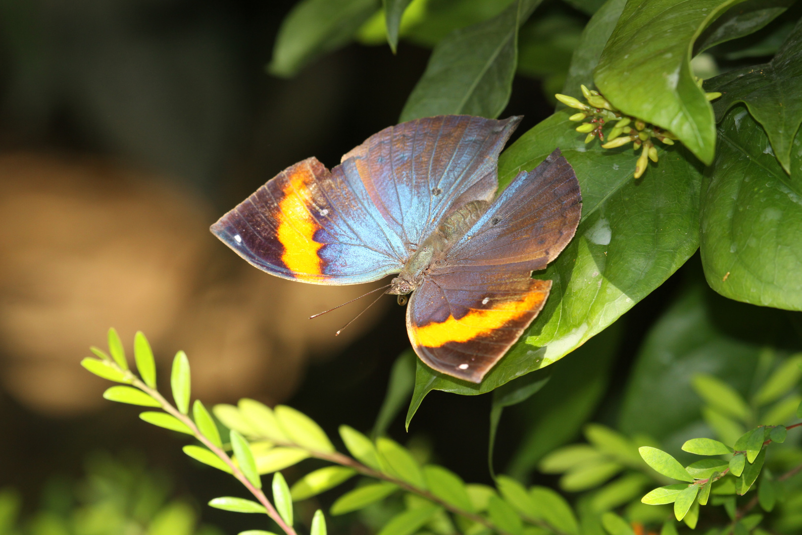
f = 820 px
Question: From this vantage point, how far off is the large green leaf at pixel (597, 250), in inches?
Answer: Approx. 7.2 in.

